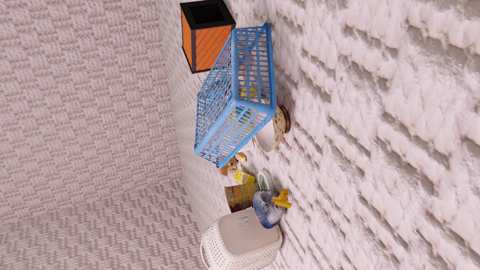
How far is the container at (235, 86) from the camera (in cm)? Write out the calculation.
Edge pixels: (270, 24), (198, 156)
Actual size ≈ 38.8 cm
Size in the image = √((270 − 198)² + (156 − 24)²) = 150 px
Focal length ≈ 340 px
Depth = focal length × actual size / size in the image = 340 × 38.8 / 150 = 87.9 cm
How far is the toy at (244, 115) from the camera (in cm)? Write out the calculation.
Edge pixels: (244, 86), (240, 140)
Actual size ≈ 16.1 cm
Size in the image = √((244 − 240)² + (140 − 86)²) = 54 px
Depth = focal length × actual size / size in the image = 340 × 16.1 / 54 = 101.4 cm
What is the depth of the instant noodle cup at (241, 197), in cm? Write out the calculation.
Edge pixels: (225, 194), (259, 189)
Actual size ≈ 11.4 cm
Size in the image = √((259 − 225)² + (194 − 189)²) = 34 px
Depth = focal length × actual size / size in the image = 340 × 11.4 / 34 = 114.0 cm
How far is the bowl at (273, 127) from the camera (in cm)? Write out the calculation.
Edge pixels: (288, 111), (260, 147)
Actual size ≈ 11.1 cm
Size in the image = √((288 − 260)² + (147 − 111)²) = 46 px
Depth = focal length × actual size / size in the image = 340 × 11.1 / 46 = 82.0 cm
